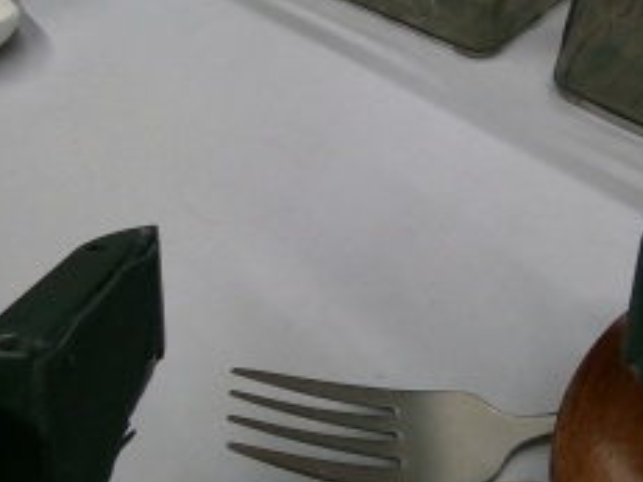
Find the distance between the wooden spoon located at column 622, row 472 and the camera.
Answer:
about 11.0 centimeters
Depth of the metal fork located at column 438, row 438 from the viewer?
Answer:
about 13.6 centimeters
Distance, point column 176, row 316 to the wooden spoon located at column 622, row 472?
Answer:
about 11.2 centimeters
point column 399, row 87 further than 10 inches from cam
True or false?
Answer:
false
